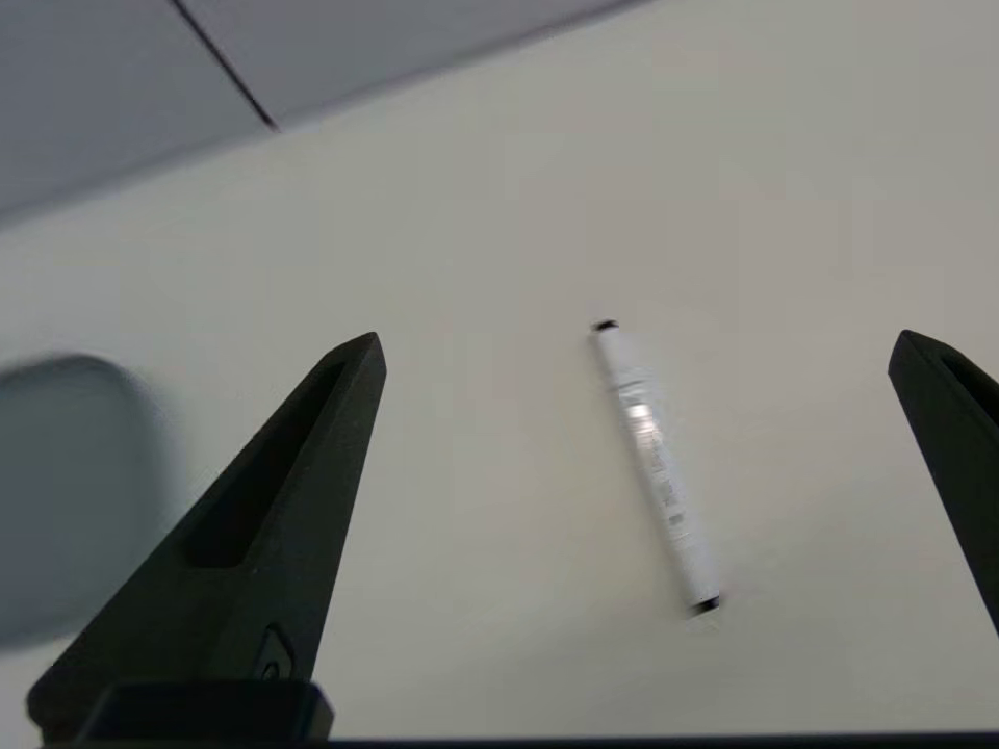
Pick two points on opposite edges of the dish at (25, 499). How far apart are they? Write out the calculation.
Actual size ~ 14.3 cm
Opposite edges: (48, 357), (48, 641)
Apparent size = 641 - 357 = 284 px
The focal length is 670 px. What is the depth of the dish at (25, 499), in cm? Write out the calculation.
Depth = focal length * actual size / apparent size = 670 * 14.3 / 284 = 33.7 cm
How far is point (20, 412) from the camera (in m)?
0.349
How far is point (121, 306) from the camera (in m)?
0.375
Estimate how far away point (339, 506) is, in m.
0.096
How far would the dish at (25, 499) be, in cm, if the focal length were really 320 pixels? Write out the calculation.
Depth = focal length * actual size / apparent size = 320 * 14.3 / 284 = 16.1 cm
